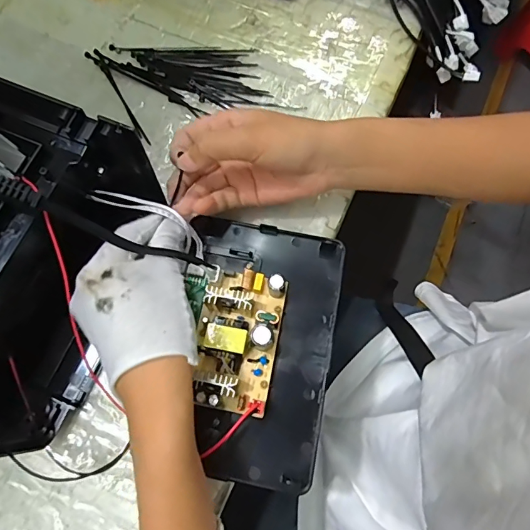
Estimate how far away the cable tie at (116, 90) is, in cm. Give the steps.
Edge pixels: (99, 59), (148, 144)
Real span ≈ 9.1 cm
Apparent span = sqrt((148 - 99)^2 + (144 - 59)^2) = 98 px
Focal length ≈ 440 px
Depth = focal length * real span / apparent span = 440 * 9.1 / 98 = 40.9 cm
